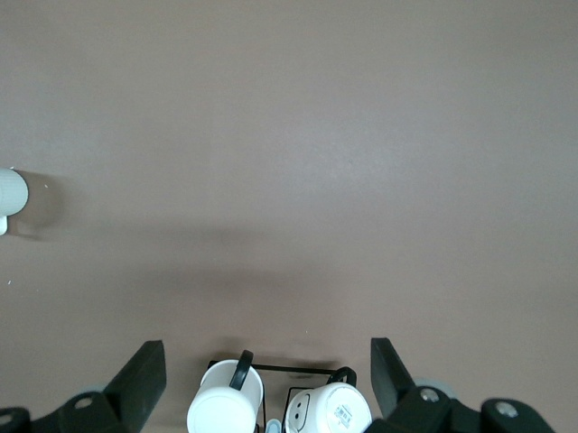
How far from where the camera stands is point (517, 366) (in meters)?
0.590

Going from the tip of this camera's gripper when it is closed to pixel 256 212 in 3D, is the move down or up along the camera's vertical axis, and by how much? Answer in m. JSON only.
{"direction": "up", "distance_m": 0.069}

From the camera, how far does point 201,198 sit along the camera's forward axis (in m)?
0.563

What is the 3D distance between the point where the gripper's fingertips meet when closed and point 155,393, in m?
0.051

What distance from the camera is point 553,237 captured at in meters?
0.569

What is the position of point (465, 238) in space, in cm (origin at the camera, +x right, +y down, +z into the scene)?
(28.5, 3.4, 56.9)

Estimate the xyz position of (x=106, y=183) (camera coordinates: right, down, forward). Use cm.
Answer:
(-29.9, -5.6, 56.1)

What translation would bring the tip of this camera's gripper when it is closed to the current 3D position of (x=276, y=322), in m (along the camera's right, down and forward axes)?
(-0.013, 0.115, 0.418)

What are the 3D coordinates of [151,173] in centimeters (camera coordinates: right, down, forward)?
(-22.5, -7.1, 55.9)

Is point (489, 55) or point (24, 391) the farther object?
point (24, 391)

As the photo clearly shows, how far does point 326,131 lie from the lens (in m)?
0.553

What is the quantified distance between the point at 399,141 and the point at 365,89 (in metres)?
0.097

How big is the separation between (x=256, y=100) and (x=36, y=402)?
2.069 ft

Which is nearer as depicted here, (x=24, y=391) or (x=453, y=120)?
(x=453, y=120)

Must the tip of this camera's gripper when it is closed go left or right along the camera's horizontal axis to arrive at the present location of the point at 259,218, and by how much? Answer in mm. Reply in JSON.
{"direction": "left", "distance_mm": 40}

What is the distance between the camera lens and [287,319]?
582 millimetres

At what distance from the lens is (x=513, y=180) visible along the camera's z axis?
56.1 centimetres

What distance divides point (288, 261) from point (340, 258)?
0.276 ft

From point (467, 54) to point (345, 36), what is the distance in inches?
7.61

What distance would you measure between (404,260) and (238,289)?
0.905 feet

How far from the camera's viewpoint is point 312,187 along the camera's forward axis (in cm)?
56.1

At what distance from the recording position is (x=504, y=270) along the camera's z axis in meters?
0.574

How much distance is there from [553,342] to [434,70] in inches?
19.49

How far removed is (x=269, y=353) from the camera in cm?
58.7
